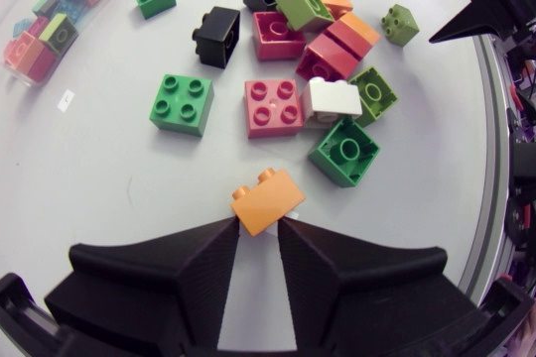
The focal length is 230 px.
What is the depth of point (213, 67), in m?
0.15
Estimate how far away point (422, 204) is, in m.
0.15
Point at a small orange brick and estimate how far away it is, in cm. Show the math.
Position in the image: (267, 203)
Endpoints: (238, 218), (291, 179)
Span in pixels = sqrt((291 - 238)**2 + (218 - 179)**2) = 66 px
Actual span ~ 3.1 cm
Depth = focal length * actual span / span in pixels = 230 * 3.1 / 66 = 10.8 cm
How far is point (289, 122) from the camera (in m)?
0.13
